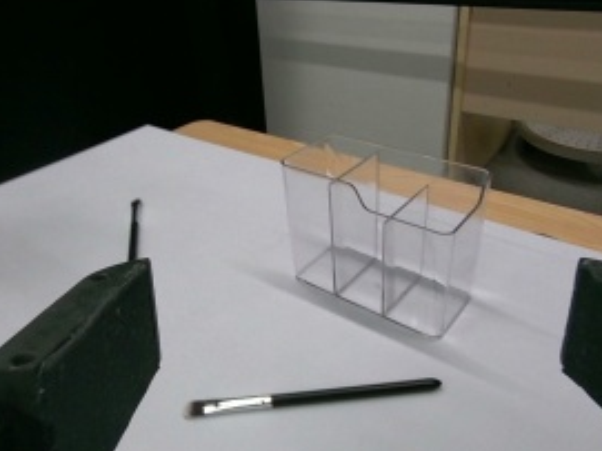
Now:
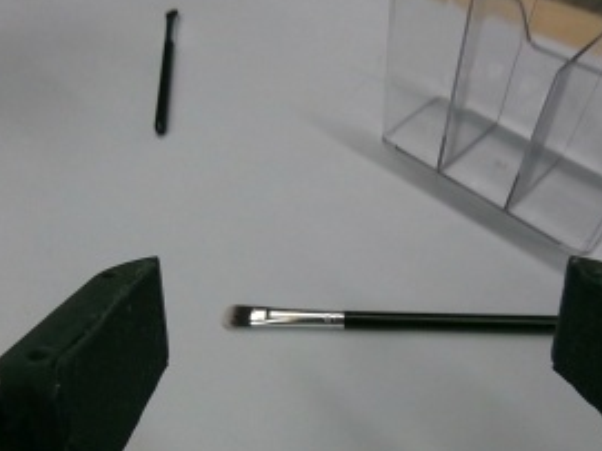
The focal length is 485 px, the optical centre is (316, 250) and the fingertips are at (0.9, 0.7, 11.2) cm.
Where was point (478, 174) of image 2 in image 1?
[365, 294]
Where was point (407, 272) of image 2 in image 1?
[317, 364]
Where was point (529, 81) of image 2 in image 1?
[377, 225]
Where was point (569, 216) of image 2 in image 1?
[425, 314]
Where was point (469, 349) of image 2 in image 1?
[364, 410]
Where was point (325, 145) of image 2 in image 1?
[254, 285]
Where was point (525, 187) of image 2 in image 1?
[393, 298]
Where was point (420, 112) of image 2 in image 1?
[322, 256]
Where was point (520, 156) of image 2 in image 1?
[381, 275]
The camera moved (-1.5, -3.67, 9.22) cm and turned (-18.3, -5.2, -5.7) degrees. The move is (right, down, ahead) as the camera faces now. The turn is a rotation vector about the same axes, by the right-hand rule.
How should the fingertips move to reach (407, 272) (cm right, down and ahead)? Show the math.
Same point in image 1: (317, 364)
Lens distortion: small
Without the rotation = (317, 364) rotated by (18.3, 5.2, 5.7) degrees = (357, 209)
Parallax in y = 209 − 272 = -63 px
Pixels from centre = 209 − 250 = -41 px
Depth = (focal length × move down − pixels from centre × move ahead) ÷ parallax = (485 × (-3.67) − (-41) × 9.22) ÷ (-63) = (-1779.95 − (-378.02)) ÷ (-63) = -1401.93 ÷ (-63) = 22.3 cm
Right of the camera = (x − centre x) × depth ÷ focal length = (407 − 316) × 22.3 ÷ 485 = 4.2 cm
Down from the camera = (y − centre y) × depth ÷ focal length = (272 − 250) × 22.3 ÷ 485 = 1.0 cm
From the fingertips = (right, down, depth) − fingertips = (4.2, 1.0, 22.3) − (0.9, 0.7, 11.2) = (3.3, 0.3, 11.1) cm
Between the fingers? no
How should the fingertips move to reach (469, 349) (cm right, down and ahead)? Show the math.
Same point in image 1: (364, 410)
Lens distortion: small
Without the rotation = (364, 410) rotated by (18.3, 5.2, 5.7) degrees = (398, 257)
Parallax in y = 257 − 349 = -92 px
Pixels from centre = 257 − 250 = 7 px
Depth = (focal length × move down − pixels from centre × move ahead) ÷ parallax = (485 × (-3.67) − 7 × 9.22) ÷ (-92) = (-1779.95 − 64.54) ÷ (-92) = -1844.49 ÷ (-92) = 20.0 cm
Right of the camera = (x − centre x) × depth ÷ focal length = (469 − 316) × 20.0 ÷ 485 = 6.3 cm
Down from the camera = (y − centre y) × depth ÷ focal length = (349 − 250) × 20.0 ÷ 485 = 4.1 cm
From the fingertips = (right, down, depth) − fingertips = (6.3, 4.1, 20.0) − (0.9, 0.7, 11.2) = (5.4, 3.4, 8.8) cm
Between the fingers? no
